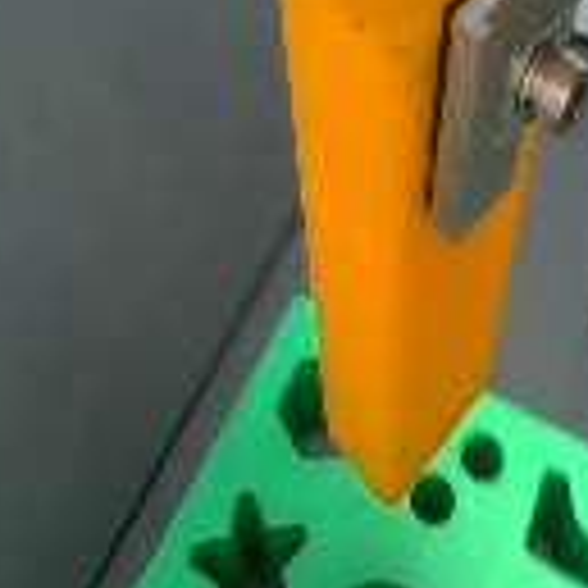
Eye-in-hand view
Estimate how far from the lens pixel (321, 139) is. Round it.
14 centimeters.

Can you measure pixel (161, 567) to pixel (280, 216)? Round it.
22 centimeters.

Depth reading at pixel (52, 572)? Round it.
38 centimeters.

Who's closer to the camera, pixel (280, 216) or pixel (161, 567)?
Pixel (161, 567).

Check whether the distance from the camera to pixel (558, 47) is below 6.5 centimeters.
No.

